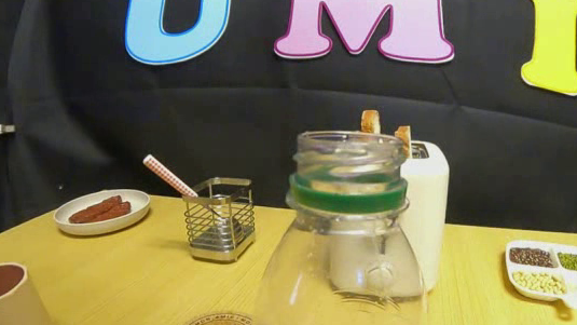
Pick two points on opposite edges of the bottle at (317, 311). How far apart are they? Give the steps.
Physical size ≈ 5.1 cm
Opposite edges: (255, 307), (424, 319)
Apparent size = √((424 − 255)² + (319 − 307)²) = 169 px
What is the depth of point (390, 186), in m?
0.09
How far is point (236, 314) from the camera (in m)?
0.33
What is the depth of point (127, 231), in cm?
55.4
